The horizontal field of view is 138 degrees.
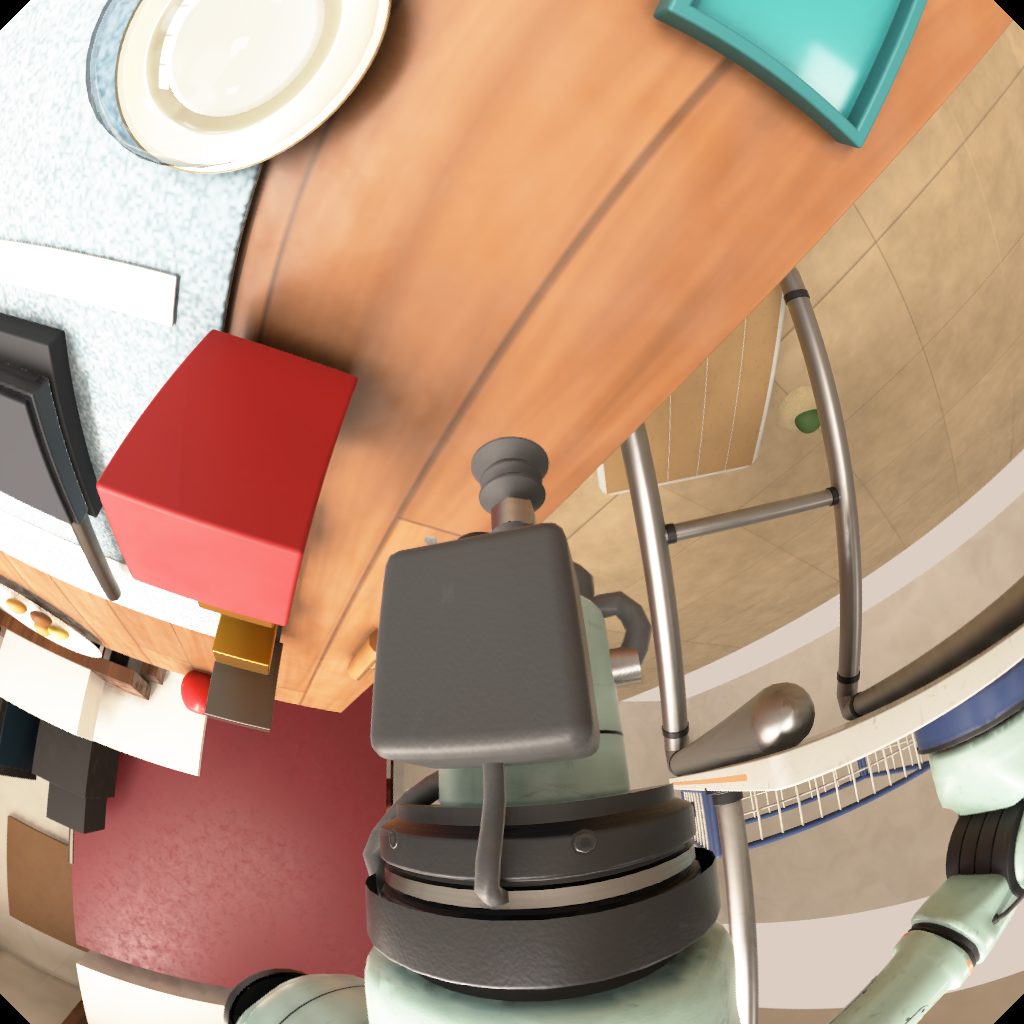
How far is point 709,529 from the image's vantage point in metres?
0.694

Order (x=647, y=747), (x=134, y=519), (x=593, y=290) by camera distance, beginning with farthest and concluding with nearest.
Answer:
(x=647, y=747) > (x=593, y=290) > (x=134, y=519)

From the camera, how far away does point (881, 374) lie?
1.030 m

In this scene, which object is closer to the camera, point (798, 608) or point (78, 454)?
point (78, 454)

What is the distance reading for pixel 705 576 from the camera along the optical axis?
203.0 cm

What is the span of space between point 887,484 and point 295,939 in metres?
3.587

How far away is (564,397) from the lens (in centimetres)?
22.8

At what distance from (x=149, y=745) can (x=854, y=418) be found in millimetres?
2732

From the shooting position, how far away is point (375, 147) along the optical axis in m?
0.118

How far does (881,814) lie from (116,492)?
4.892 meters

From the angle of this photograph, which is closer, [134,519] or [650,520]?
[134,519]

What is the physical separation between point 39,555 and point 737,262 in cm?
77.7

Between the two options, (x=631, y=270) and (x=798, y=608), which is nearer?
(x=631, y=270)

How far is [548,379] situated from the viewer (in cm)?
21.8

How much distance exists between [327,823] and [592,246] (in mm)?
2314

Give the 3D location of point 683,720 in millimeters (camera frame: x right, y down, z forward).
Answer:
(337, 410, 717)

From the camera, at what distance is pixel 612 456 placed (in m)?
1.122

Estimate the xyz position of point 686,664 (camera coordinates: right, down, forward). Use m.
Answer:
(1.531, 1.338, 3.340)

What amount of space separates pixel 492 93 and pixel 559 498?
9.71 inches

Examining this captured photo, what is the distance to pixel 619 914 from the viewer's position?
0.121 ft

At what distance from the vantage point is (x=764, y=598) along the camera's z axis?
2.373 meters

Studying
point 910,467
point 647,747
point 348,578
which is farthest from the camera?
point 647,747

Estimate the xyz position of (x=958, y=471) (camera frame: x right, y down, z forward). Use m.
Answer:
(2.588, -0.235, 1.464)
